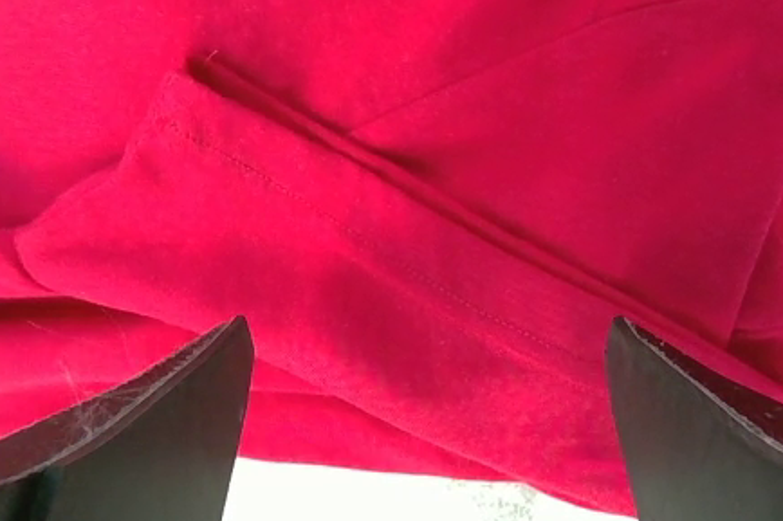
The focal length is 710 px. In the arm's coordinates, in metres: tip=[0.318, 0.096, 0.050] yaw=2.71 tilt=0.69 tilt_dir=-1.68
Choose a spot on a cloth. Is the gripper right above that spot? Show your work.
Cloth: pixel (432, 92)
Going straight down, the gripper lands at: (457, 300)
Gap right in the picture ~ -0.007 m
Gap up in the picture ~ 0.052 m
Picture right, in the arm's axes = (cos(yaw), sin(yaw)) = (cos(2.71), sin(2.71)) = (-0.908, 0.418)
Picture up, in the arm's axes = (-sin(yaw), cos(yaw)) = (-0.418, -0.908)
Move = gap right * picture right + gap up * picture up = -0.007 * (-0.908, 0.418) + 0.052 * (-0.418, -0.908) = (-0.015, -0.050) m
New position = tip + move = (0.318, 0.096) + (-0.015, -0.050) = (0.303, 0.046) m
Length of the move = sqrt((-0.015)**2 + (-0.050)**2) = 0.052 m
Lined up (within 0.02 m)? 0.052 >= 0.02, so no
